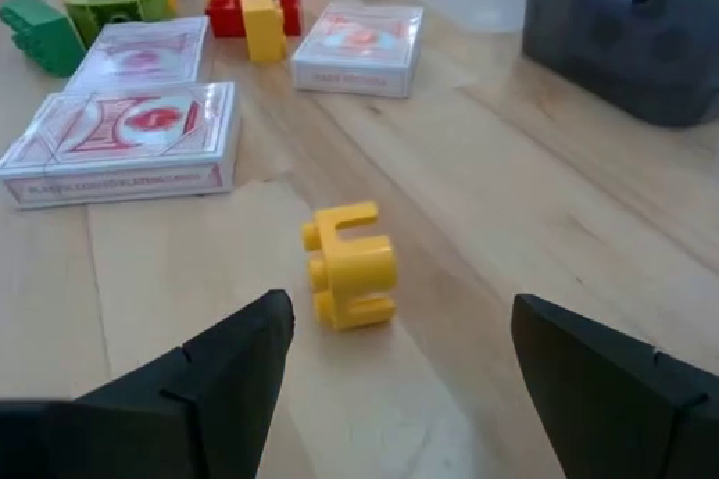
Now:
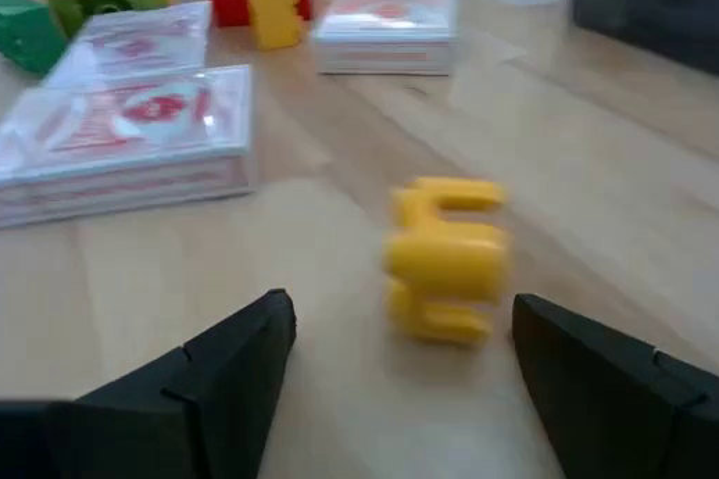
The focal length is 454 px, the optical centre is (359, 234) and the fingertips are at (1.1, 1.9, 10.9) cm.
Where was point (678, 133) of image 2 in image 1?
[579, 162]
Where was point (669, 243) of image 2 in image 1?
[539, 251]
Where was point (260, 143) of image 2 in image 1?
[237, 149]
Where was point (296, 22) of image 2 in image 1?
[282, 40]
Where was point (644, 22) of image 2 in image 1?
[577, 61]
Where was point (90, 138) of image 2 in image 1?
[100, 141]
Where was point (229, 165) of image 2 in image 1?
[209, 170]
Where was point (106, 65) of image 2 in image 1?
[116, 75]
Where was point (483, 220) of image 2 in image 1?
[383, 231]
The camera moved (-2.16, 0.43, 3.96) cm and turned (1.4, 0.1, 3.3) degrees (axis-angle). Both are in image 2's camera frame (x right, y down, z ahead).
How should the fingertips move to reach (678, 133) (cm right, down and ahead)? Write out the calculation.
Same point in image 1: (579, 162)
Lens distortion: small
Without the rotation = (579, 162) rotated by (-1.4, -0.1, -3.3) degrees = (573, 161)
Shift in x = 573 - 678 = -105 px
Pixels from centre = 573 - 359 = 214 px
Depth = (focal length * move right - pixels from centre * move ahead) / shift = (454 * (-2.16) - 214 * 3.96) / (-105) = (-980.64 - 847.44) / (-105) = -1828.08 / (-105) = 17.4 cm
Right of the camera ~ 12.4 cm
Down from the camera ~ -3.9 cm
From the fingertips = (right, down, depth) - fingertips = (12.4, -3.9, 17.4) - (1.1, 1.9, 10.9) = (11.3, -5.8, 6.5) cm
Between the fingers? no
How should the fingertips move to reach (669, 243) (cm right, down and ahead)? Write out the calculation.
Same point in image 1: (539, 251)
Lens distortion: small
Without the rotation = (539, 251) rotated by (-1.4, -0.1, -3.3) degrees = (539, 252)
Shift in x = 539 - 669 = -130 px
Pixels from centre = 539 - 359 = 180 px
Depth = (focal length * move right - pixels from centre * move ahead) / shift = (454 * (-2.16) - 180 * 3.96) / (-130) = (-980.64 - 712.8) / (-130) = -1693.44 / (-130) = 13.0 cm
Right of the camera = (x - centre x) * depth / focal length = (669 - 359) * 13.0 / 454 = 8.9 cm
Down from the camera = (y - centre y) * depth / focal length = (243 - 234) * 13.0 / 454 = 0.3 cm
From the fingertips = (right, down, depth) - fingertips = (8.9, 0.3, 13.0) - (1.1, 1.9, 10.9) = (7.8, -1.6, 2.1) cm
Between the fingers? no
